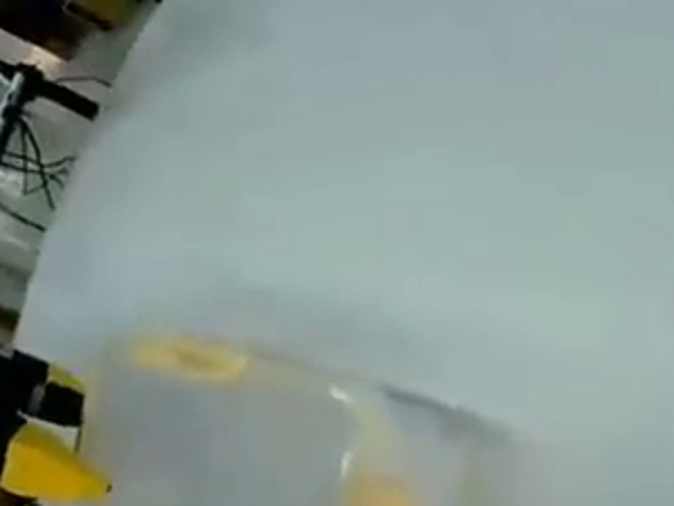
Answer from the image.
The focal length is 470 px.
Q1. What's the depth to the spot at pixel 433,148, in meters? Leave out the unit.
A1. 0.230

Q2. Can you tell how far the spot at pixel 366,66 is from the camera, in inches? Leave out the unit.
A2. 11.3

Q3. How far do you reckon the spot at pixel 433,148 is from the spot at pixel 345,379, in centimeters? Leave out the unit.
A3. 12.0

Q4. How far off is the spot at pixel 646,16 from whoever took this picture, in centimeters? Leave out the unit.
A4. 18.4

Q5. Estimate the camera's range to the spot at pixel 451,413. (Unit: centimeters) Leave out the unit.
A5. 17.4

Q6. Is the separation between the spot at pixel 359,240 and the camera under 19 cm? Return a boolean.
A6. false

